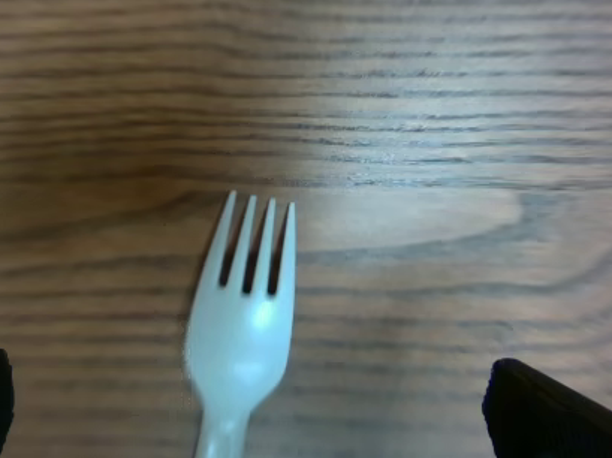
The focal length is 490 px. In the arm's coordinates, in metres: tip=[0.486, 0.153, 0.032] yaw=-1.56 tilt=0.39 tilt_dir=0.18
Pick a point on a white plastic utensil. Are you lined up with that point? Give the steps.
White plastic utensil: pixel (241, 322)
Where the gripper would land: (255, 329)
Error right in the image ≈ -0.003 m
Error up in the image ≈ 0.002 m
Image right, in the arm's axes = (cos(yaw), sin(yaw)) = (cos(-1.56), sin(-1.56)) = (0.011, -1.000)
Image up, in the arm's axes = (-sin(yaw), cos(yaw)) = (1.000, 0.011)
Move = error right * image right + error up * image up = -0.003 * (0.011, -1.000) + 0.002 * (1.000, 0.011) = (0.002, 0.003) m
Goal = tip + move = (0.486, 0.153) + (0.002, 0.003) = (0.488, 0.156) m
Distance to move = sqrt(0.002^2 + 0.003^2) = 0.004 m
Lined up (within 0.02 m)? 0.004 < 0.02, so yes
